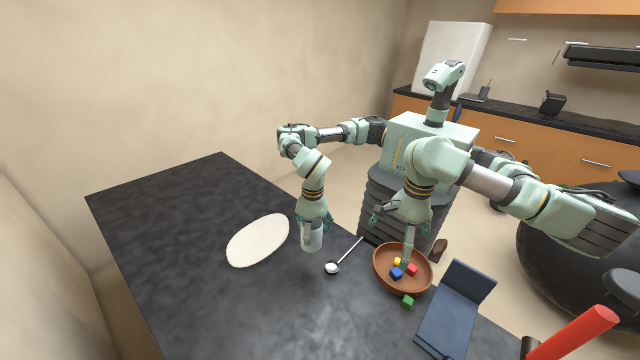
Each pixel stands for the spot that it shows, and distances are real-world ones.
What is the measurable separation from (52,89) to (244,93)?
116.4cm

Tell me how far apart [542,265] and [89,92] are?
299.8cm

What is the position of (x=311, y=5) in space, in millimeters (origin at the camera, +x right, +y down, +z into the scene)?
(-83, -1700, 2224)

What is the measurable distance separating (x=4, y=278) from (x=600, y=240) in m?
1.481

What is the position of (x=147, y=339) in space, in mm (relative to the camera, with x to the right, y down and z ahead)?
(-1031, 953, 1365)

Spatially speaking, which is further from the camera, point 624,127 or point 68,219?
point 624,127

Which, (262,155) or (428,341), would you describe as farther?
(262,155)

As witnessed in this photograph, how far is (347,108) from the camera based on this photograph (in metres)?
3.420

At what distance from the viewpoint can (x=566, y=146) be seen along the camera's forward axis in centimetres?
245.8

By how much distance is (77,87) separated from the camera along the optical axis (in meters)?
1.280

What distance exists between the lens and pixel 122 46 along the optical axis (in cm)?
135.0

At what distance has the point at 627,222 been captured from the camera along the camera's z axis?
34.4 cm

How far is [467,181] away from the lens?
0.420 metres

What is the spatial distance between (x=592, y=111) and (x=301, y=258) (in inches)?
160.01

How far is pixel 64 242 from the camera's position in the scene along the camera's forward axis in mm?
1512

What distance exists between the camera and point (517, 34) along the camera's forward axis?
9.646ft

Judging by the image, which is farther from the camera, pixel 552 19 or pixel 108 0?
pixel 552 19

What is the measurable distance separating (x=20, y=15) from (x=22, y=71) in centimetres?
24.9

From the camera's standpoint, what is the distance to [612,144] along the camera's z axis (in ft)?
7.360

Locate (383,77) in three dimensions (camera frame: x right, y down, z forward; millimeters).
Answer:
(1077, -1738, 3872)

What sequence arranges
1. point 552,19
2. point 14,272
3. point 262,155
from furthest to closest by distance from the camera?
1. point 552,19
2. point 262,155
3. point 14,272

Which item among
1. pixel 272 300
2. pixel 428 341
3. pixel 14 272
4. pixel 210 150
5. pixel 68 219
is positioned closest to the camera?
pixel 428 341

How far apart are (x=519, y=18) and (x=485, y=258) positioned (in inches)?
119.99
